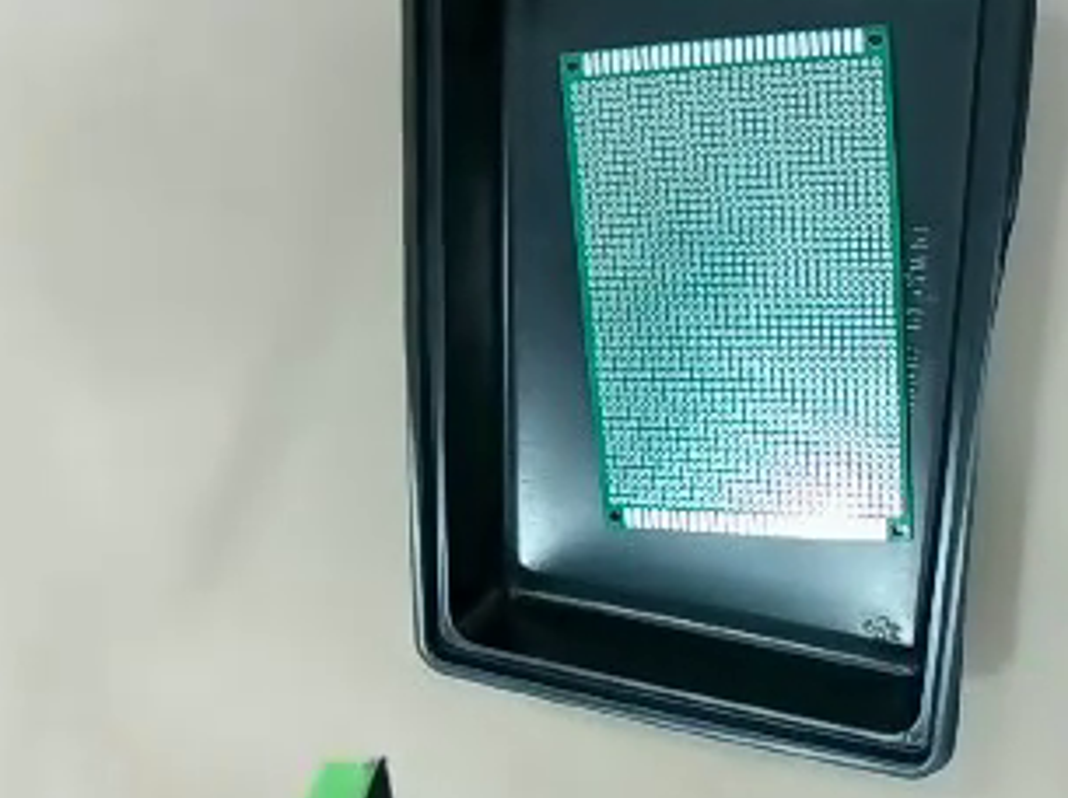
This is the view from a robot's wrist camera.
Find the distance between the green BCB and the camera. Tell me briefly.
0.293 metres from the camera.
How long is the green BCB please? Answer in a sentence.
It comes to about 0.120 metres.
